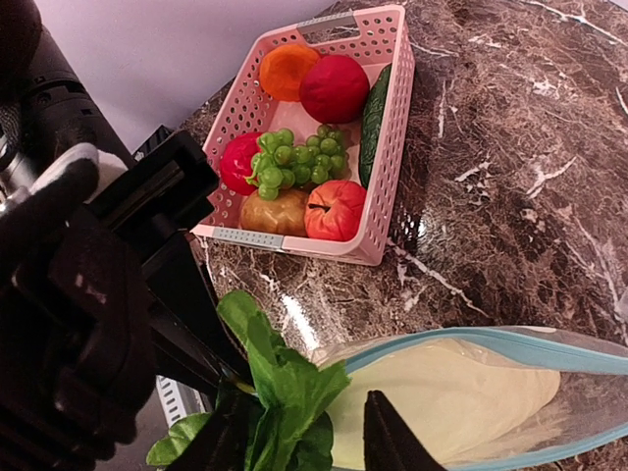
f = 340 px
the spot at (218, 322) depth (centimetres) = 11.9
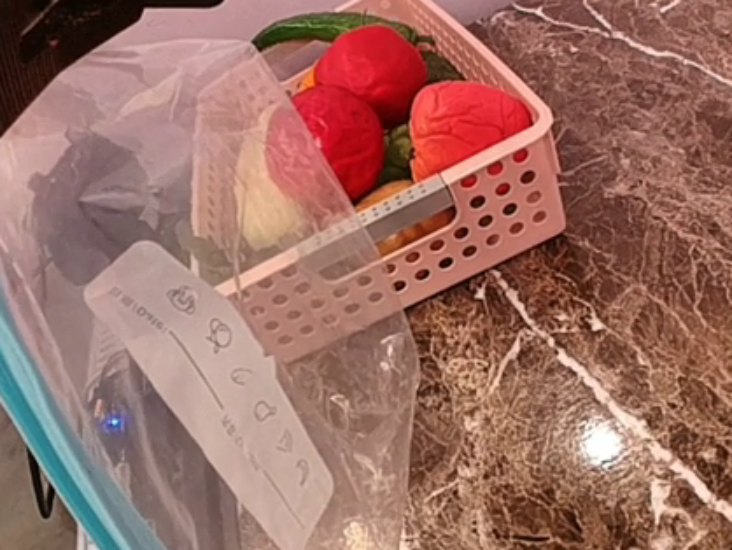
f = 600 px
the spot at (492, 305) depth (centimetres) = 32.8
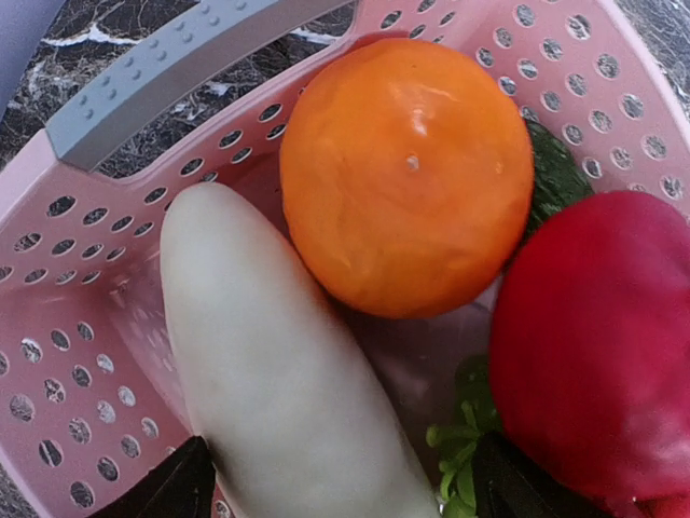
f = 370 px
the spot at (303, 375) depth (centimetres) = 8.7
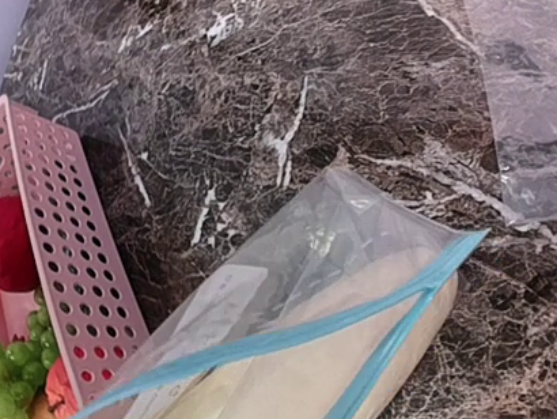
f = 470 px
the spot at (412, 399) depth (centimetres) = 20.8
